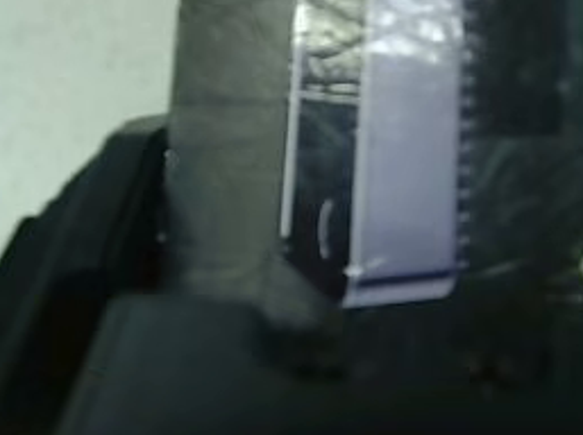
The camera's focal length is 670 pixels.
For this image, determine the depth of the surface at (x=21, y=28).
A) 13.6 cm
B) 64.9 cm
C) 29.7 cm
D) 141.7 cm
A
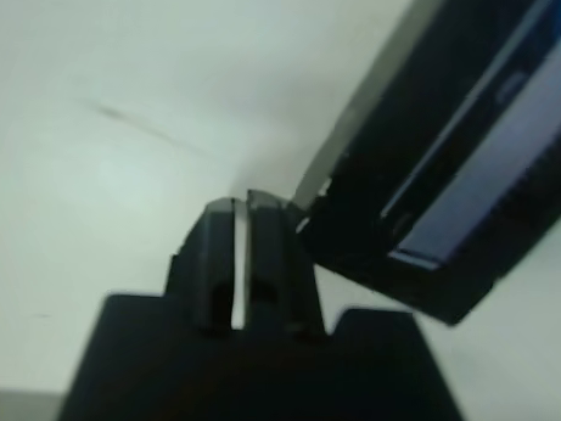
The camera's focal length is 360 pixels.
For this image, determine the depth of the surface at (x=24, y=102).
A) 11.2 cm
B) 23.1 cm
A
